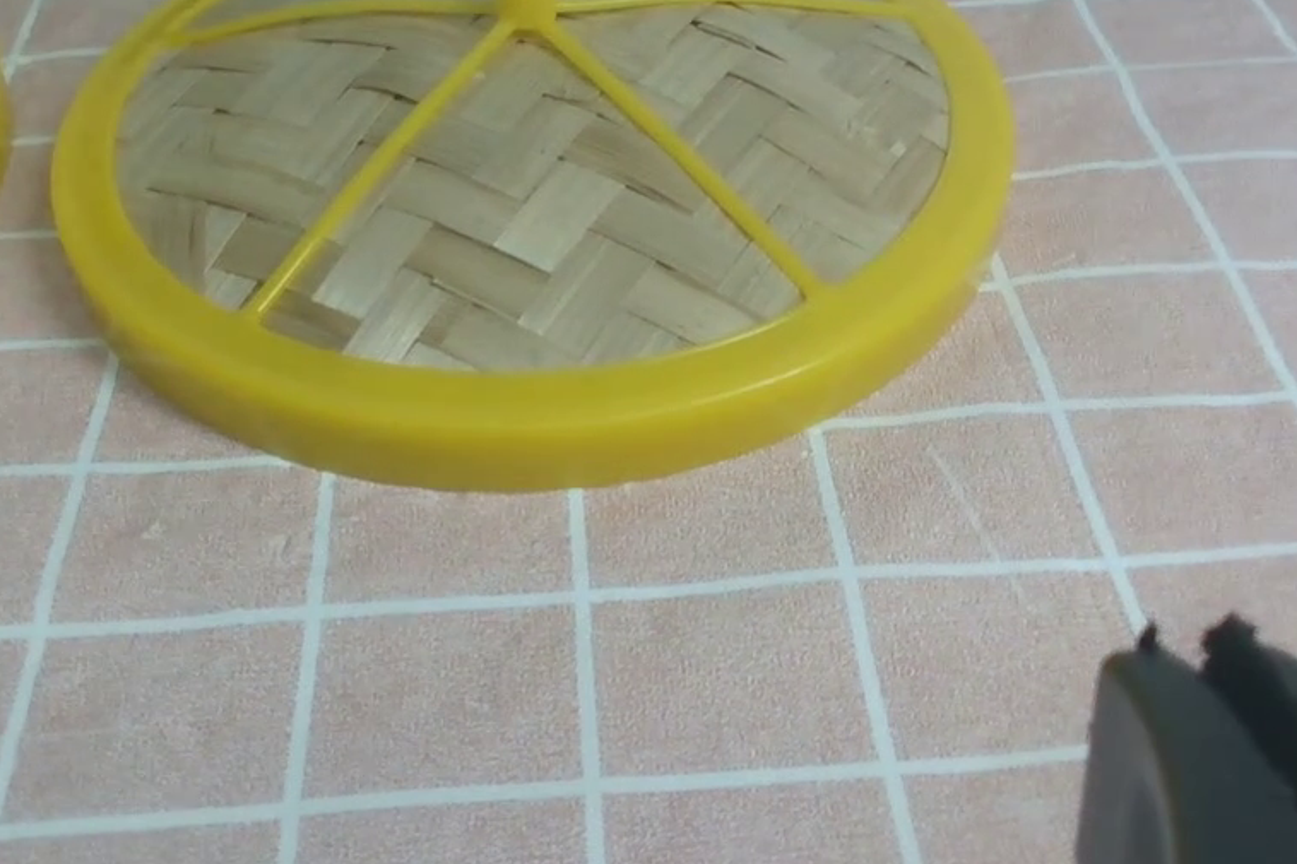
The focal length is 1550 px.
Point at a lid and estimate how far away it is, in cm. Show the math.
Location: (534, 170)
Edge pixels: (60, 223), (1009, 153)
Span in the image = √((1009 - 60)² + (223 - 153)²) = 952 px
True span ≈ 21.4 cm
Depth = focal length × true span / span in the image = 1550 × 21.4 / 952 = 34.8 cm
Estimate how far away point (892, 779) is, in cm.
25.9
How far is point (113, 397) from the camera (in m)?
0.333
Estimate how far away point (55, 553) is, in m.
0.301
